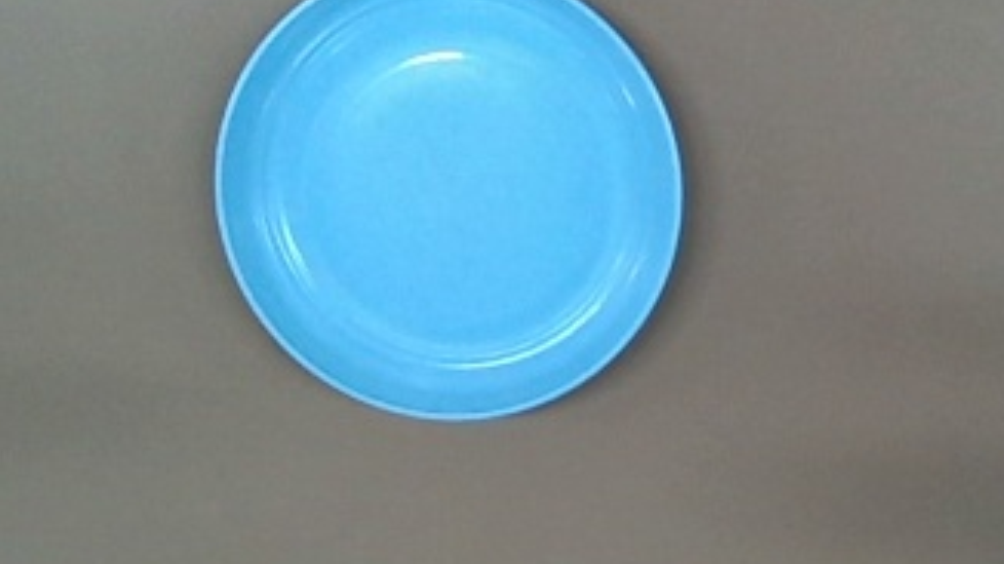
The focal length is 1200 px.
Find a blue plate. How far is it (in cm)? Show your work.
Position in the image: (445, 146)
Opposite edges: (217, 188), (682, 188)
Apparent size = 682 - 217 = 465 px
Actual size: about 20.1 cm
Distance = focal length * actual size / apparent size = 1200 * 20.1 / 465 = 51.9 cm
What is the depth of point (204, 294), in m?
0.540
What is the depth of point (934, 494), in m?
0.552
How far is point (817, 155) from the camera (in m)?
0.523
